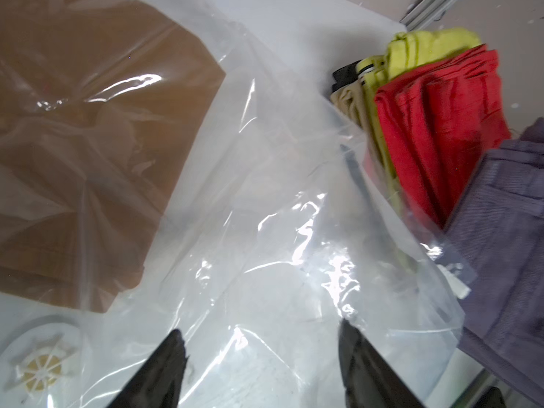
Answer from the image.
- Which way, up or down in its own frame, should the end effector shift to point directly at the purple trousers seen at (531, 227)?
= down
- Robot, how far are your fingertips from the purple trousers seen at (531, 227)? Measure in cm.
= 28.5
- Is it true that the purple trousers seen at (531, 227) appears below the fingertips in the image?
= no
